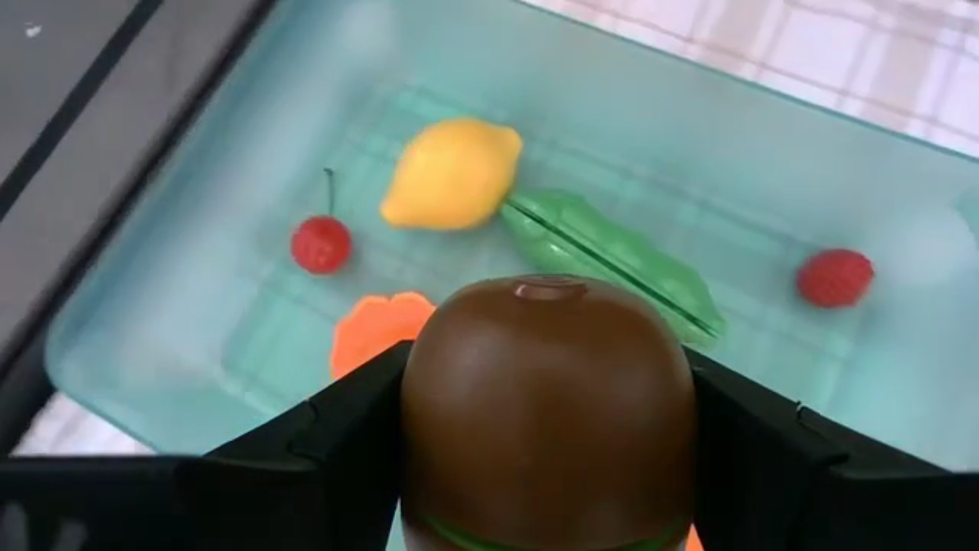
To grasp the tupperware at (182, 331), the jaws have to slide left.
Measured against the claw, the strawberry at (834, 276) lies right.
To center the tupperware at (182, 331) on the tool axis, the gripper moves 151 mm to the left and 42 mm down.
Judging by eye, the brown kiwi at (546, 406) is 68 mm from the camera.
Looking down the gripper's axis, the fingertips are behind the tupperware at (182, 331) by 104 mm.
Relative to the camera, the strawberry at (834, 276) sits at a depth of 184 mm.
